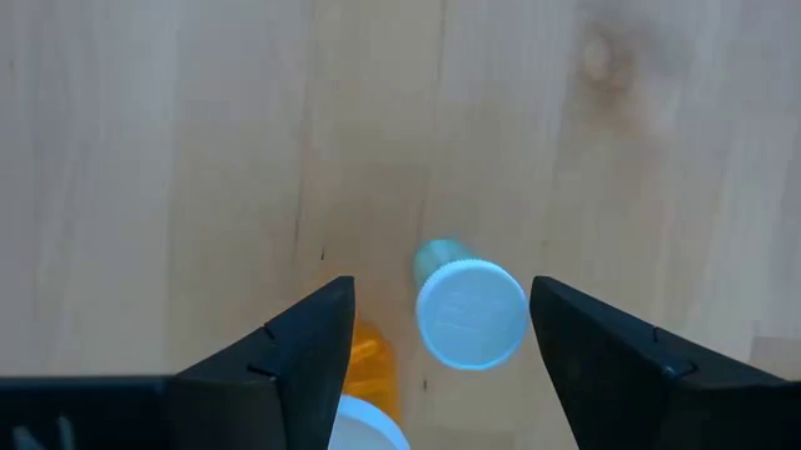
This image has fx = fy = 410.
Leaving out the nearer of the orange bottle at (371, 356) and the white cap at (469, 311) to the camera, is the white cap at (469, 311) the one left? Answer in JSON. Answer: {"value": "no"}
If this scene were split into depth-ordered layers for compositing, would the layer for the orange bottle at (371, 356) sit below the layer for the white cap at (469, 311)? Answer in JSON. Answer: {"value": "yes"}
